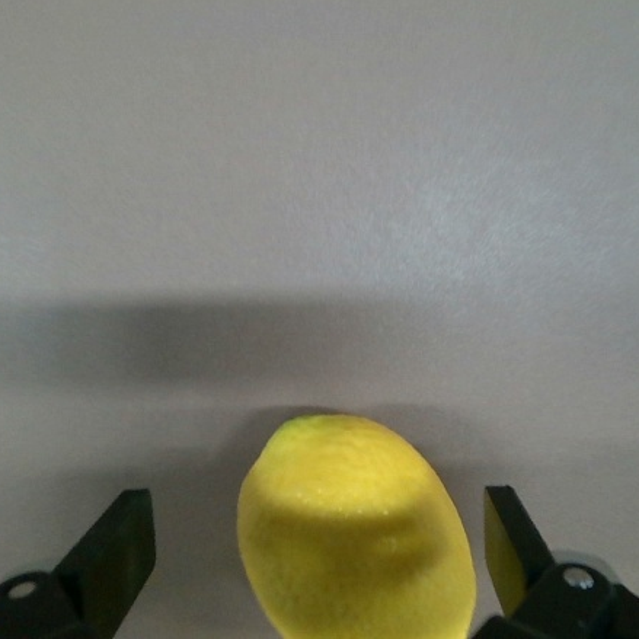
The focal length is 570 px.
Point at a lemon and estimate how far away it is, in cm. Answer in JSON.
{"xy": [351, 537], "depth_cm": 15.6}
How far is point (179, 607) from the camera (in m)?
0.199
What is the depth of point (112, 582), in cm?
12.4
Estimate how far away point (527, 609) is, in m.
0.095
